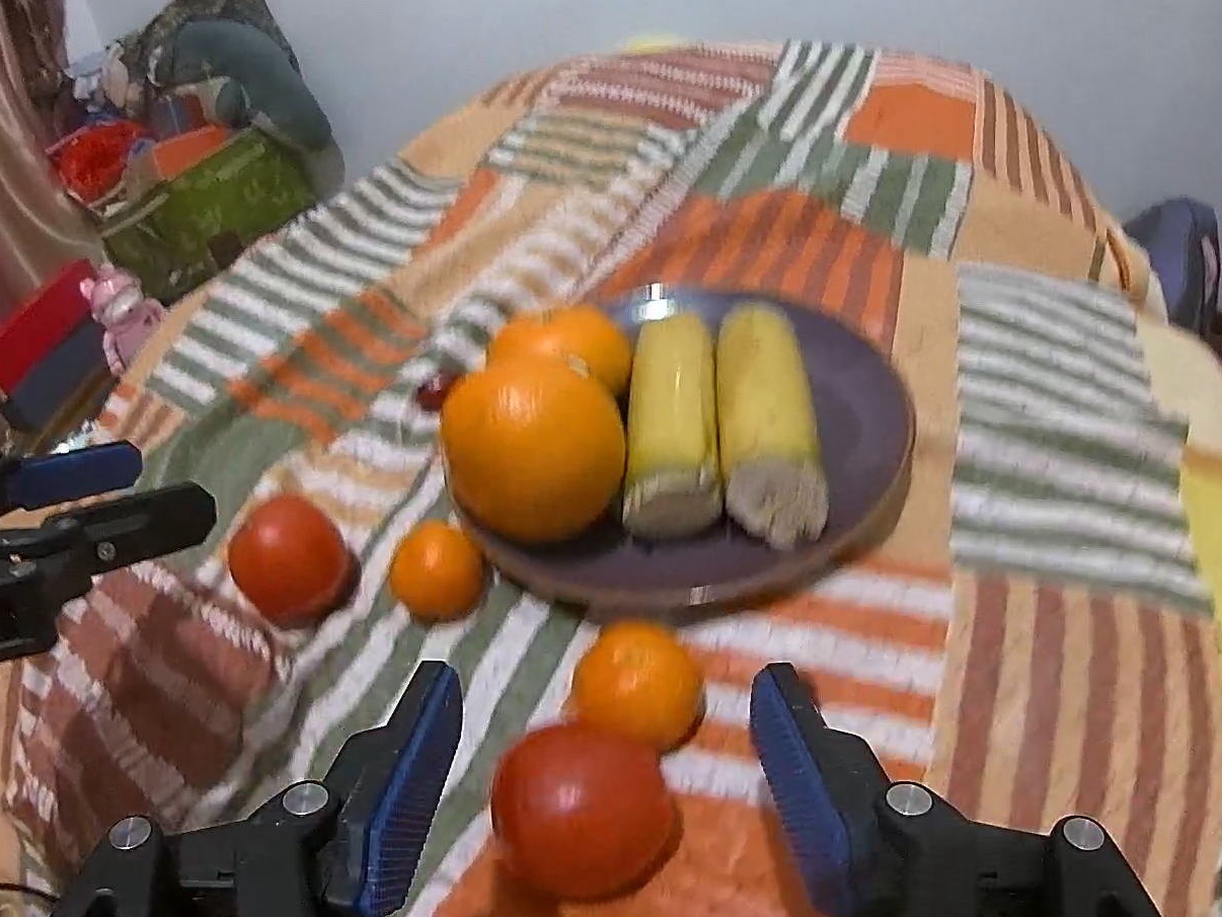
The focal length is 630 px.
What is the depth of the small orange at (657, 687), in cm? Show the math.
True span ≈ 3.7 cm
Edges: (582, 657), (703, 705)
Span in the image = √((703 - 582)² + (705 - 657)²) = 130 px
Distance from the camera = focal length × true span / span in the image = 630 × 3.7 / 130 = 17.9 cm
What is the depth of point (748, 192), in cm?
40.1
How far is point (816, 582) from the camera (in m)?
0.201
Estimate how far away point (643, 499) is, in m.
0.204
